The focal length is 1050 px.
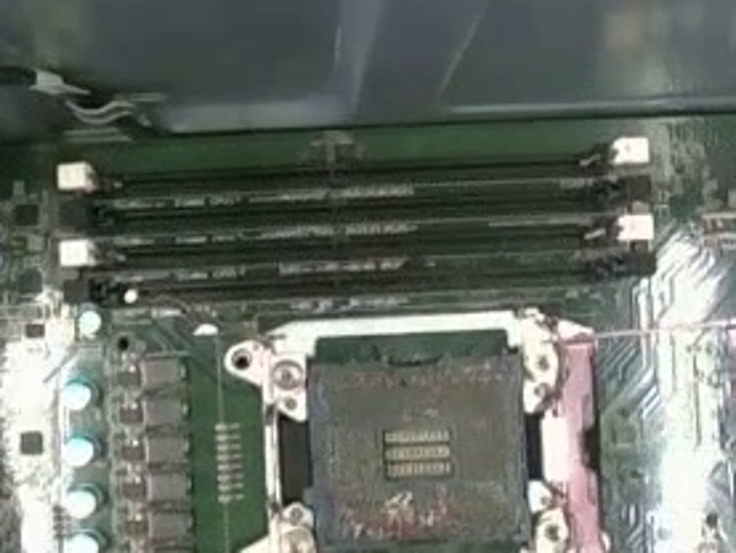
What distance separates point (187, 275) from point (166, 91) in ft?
0.175

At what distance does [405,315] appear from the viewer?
0.294m

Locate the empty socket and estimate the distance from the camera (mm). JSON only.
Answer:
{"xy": [405, 453], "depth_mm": 288}

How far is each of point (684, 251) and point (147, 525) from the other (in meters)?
0.169

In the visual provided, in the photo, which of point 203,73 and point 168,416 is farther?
point 168,416

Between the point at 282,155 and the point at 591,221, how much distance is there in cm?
8.8

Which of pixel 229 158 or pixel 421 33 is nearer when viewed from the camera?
pixel 421 33

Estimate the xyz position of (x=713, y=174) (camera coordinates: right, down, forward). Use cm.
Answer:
(9.8, -2.9, 30.6)

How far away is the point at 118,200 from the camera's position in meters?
0.288

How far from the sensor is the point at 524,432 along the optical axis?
291 millimetres

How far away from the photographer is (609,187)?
0.946 feet

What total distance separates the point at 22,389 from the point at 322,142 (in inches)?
4.27

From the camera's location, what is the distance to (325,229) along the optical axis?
29.5 cm

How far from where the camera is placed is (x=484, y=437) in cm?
28.9

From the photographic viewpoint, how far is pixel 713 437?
0.975 feet

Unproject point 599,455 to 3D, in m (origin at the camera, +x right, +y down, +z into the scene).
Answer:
(0.064, 0.050, 0.292)

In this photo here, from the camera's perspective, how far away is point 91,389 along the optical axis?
11.21 inches

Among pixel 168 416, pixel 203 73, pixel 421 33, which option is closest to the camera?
pixel 421 33
